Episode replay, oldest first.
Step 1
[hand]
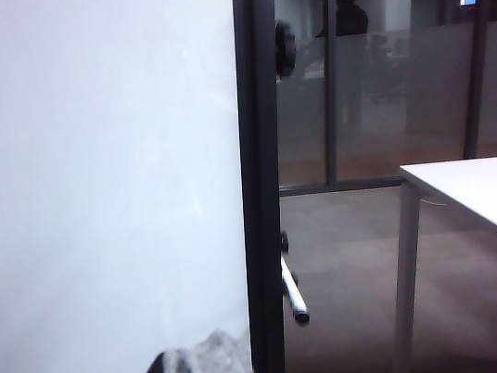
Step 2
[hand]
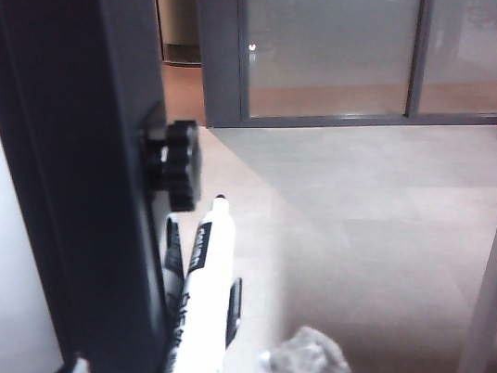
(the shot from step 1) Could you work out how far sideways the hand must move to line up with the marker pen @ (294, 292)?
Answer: right: 4 inches
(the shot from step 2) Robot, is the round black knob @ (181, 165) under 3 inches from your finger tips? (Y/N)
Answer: Y
